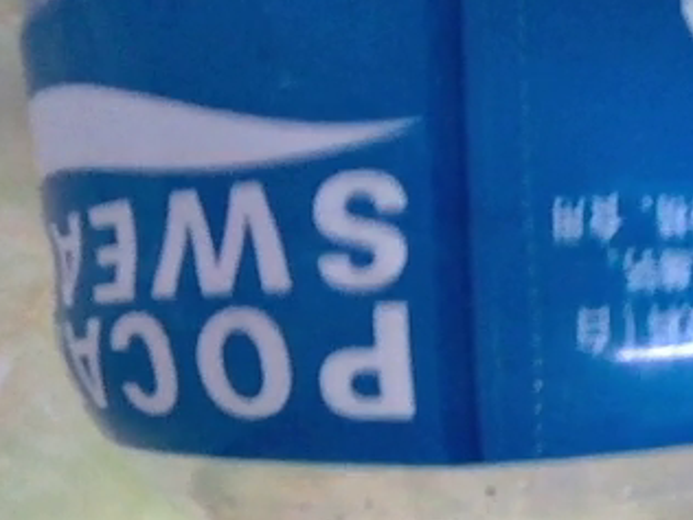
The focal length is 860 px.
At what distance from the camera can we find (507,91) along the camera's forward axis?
0.053 m

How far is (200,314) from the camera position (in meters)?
0.063

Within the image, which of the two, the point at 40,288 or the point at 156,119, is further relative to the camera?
the point at 40,288

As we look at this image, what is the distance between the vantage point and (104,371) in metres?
0.071

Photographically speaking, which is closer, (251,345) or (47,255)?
(251,345)

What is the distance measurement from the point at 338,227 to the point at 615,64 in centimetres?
2.0

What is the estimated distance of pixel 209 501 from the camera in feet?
0.224

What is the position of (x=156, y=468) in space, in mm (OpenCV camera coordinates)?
(-15, 16, 70)

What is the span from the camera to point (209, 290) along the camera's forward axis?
0.205 feet

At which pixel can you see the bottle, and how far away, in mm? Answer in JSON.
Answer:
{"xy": [446, 112], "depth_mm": 54}

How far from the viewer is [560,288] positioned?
0.179 ft

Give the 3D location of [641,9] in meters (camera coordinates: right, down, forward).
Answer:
(0.018, -0.016, 0.052)

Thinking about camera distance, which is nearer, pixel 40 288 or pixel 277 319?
pixel 277 319

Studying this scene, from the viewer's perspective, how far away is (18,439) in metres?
0.243

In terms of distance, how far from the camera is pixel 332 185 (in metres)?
0.057

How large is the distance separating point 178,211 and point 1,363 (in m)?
0.208

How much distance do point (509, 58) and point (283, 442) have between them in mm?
31
